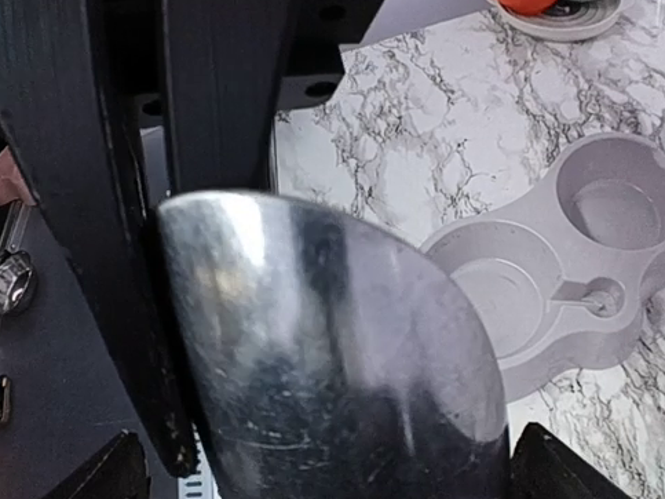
Input: Which horizontal and vertical shift centers the end effector on the scoop located at (338, 375)? Give it in m. Round it. Use signs: + is right and down.
Output: [0.00, -0.05]
